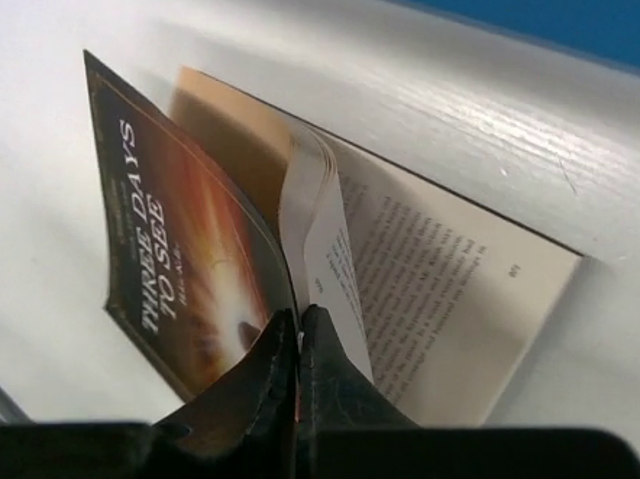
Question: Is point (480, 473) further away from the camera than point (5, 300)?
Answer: no

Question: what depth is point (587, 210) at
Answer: 204 mm

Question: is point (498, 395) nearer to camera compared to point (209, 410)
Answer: no

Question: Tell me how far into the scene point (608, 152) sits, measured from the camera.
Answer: 199 mm

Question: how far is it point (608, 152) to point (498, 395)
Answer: 100 mm

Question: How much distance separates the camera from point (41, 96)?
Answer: 368 mm

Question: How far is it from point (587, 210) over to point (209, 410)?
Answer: 169 mm

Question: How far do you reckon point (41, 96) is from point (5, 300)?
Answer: 149 mm

